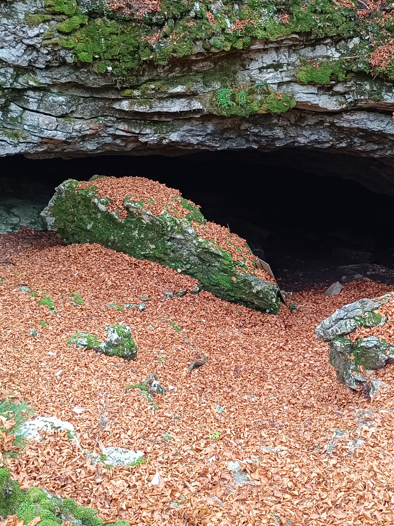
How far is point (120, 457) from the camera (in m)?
4.789
